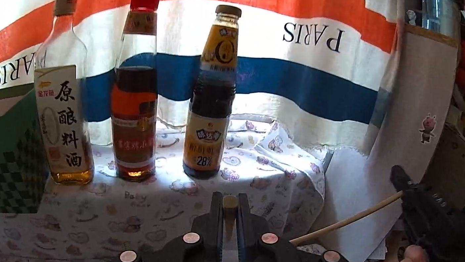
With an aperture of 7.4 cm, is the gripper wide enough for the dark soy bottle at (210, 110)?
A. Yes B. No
A.
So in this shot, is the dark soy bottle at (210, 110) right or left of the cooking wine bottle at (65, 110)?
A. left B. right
B.
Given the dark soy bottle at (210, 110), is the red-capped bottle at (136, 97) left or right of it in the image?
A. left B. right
A.
